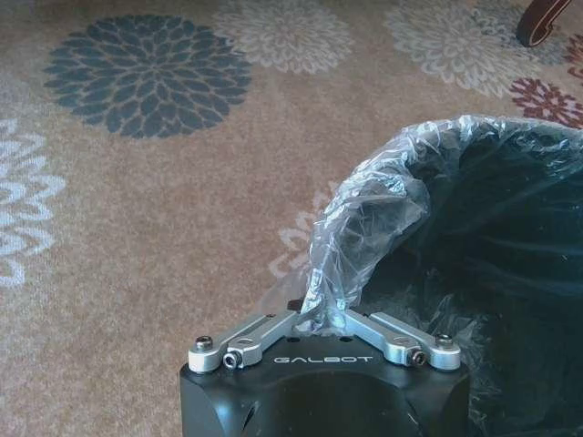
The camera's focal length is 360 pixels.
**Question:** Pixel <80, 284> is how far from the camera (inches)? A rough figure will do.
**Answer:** 18

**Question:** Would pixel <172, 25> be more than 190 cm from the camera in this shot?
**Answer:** No

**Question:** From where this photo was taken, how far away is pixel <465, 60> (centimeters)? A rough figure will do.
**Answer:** 93

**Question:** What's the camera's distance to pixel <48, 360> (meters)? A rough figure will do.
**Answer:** 0.41

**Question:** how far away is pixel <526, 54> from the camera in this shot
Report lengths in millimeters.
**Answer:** 1003

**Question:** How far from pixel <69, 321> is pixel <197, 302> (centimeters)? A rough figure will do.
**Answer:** 15

